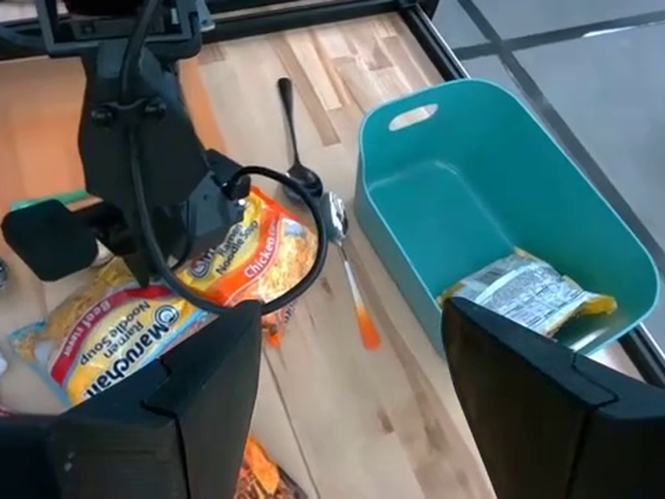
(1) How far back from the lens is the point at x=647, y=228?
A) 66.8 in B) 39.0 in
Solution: A
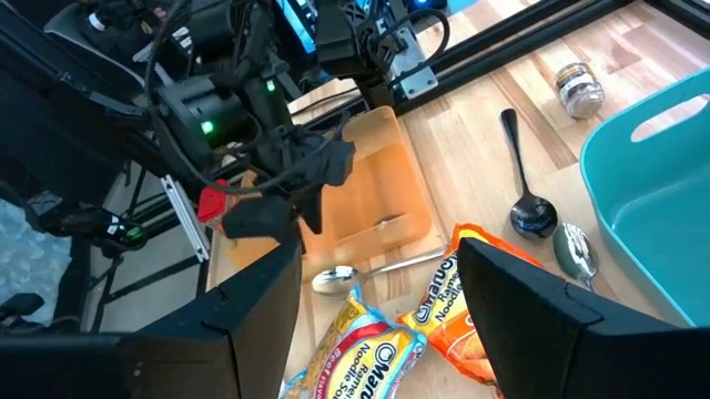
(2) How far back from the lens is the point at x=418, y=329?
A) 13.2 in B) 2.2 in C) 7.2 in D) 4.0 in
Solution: A
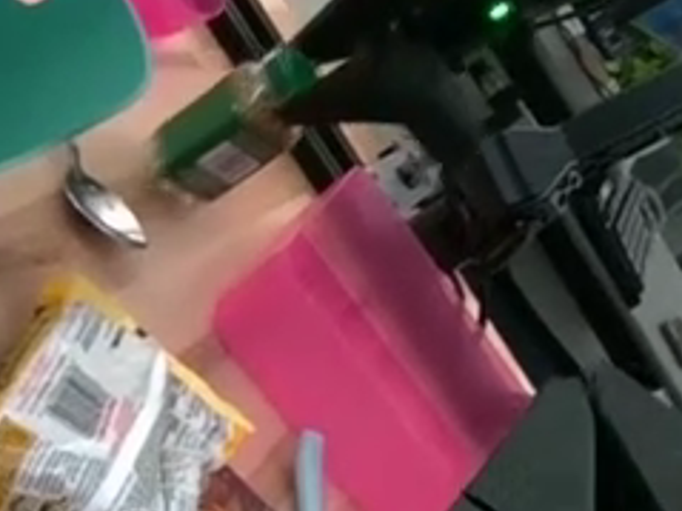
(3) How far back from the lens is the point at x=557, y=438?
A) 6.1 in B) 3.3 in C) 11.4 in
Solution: B
